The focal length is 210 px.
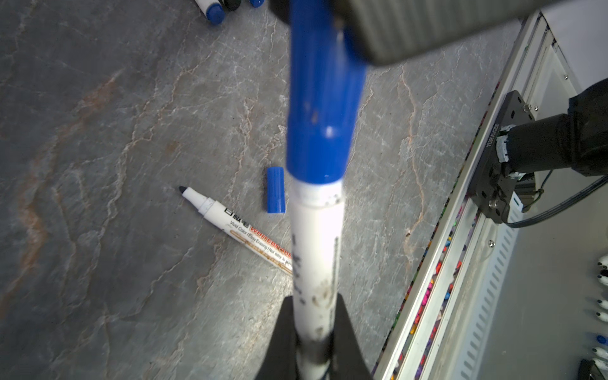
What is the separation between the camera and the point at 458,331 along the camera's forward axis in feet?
0.816

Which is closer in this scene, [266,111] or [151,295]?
[151,295]

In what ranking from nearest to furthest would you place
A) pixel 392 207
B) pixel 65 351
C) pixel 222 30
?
pixel 65 351, pixel 222 30, pixel 392 207

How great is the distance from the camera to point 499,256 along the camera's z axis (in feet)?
0.957

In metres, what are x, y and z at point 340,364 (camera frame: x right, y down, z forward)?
(0.008, 0.043, 0.056)

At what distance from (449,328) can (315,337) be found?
0.266 metres

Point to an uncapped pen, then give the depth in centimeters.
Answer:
[237,226], 15.0 centimeters

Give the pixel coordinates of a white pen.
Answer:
(316,256)

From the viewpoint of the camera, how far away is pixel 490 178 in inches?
11.31

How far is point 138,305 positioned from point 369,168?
208mm

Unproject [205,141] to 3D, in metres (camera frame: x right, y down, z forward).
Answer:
(-0.077, -0.032, 0.159)

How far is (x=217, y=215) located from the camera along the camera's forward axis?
0.481ft

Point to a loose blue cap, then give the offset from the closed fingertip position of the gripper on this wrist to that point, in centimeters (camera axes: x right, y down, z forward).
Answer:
(275,190), offset (-2.4, -4.9, 7.1)

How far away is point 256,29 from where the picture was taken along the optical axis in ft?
0.596

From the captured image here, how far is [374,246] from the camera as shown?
21.2 cm

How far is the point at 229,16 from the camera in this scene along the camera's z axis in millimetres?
174

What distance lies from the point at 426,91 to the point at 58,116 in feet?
1.078

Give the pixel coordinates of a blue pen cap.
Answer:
(324, 115)

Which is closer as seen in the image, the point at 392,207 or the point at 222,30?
the point at 222,30

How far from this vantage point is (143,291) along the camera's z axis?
0.138 m

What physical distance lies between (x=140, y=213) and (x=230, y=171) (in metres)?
0.062
